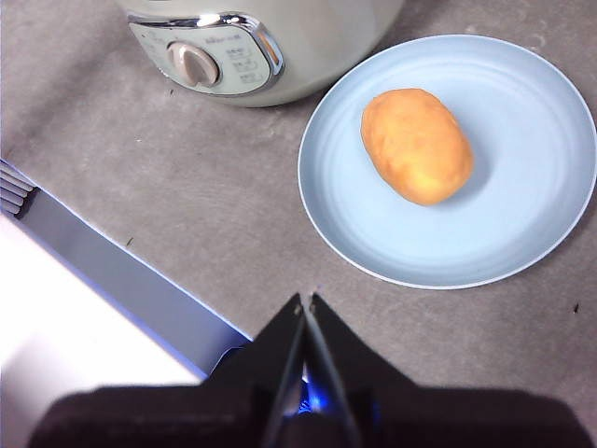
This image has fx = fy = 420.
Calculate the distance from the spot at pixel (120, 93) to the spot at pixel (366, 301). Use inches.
about 13.5 in

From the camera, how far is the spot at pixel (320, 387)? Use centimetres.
about 9.9 cm

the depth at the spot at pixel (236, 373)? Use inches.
about 3.3 in

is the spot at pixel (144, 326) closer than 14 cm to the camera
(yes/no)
no

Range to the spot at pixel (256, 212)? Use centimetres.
about 35.0 cm

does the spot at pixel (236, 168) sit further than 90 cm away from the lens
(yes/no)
no

